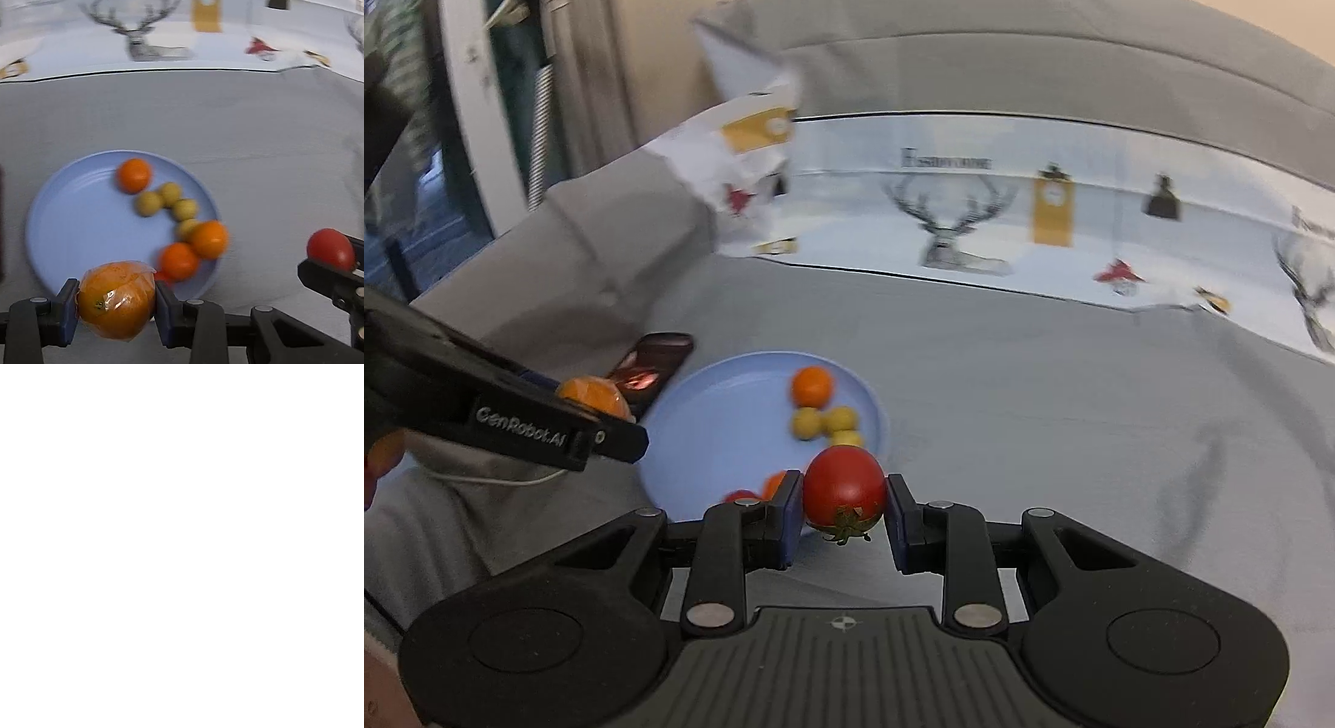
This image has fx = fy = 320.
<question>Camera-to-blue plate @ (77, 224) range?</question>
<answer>About 30.9 cm</answer>
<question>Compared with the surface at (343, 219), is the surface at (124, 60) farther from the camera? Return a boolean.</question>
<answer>True</answer>
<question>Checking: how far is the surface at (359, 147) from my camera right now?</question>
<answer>About 47.7 cm</answer>
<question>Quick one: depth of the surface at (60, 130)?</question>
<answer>About 39.6 cm</answer>
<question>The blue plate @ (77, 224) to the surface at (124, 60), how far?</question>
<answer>About 32.8 cm</answer>
